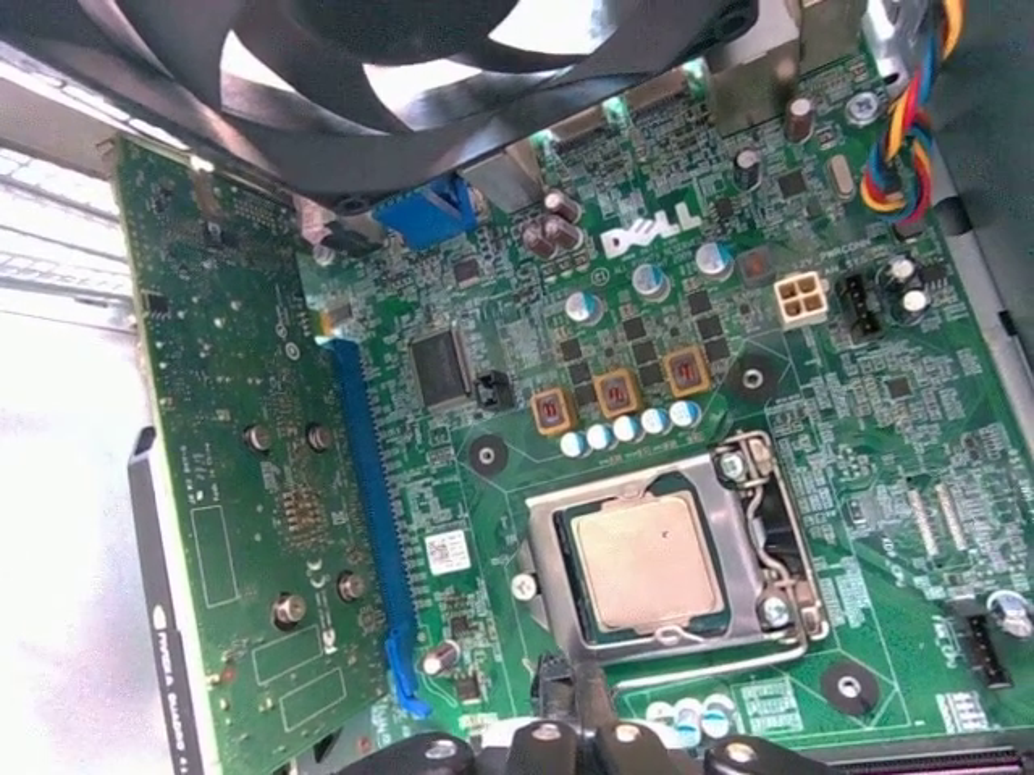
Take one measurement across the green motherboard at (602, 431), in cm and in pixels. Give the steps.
Actual span ≈ 18.3 cm
Edge pixels: (174, 487), (999, 380)
Span in the image = √((999 − 174)² + (487 − 380)²) = 832 px
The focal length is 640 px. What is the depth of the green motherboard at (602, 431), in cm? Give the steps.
Distance from the camera = focal length × actual span ÷ span in the image = 640 × 18.3 ÷ 832 = 14.1 cm
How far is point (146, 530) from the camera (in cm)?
13.6
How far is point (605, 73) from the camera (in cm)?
12.3
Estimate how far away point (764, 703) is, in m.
0.155
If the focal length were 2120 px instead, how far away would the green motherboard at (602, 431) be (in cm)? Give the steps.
Distance from the camera = focal length × actual span ÷ span in the image = 2120 × 18.3 ÷ 832 = 46.6 cm
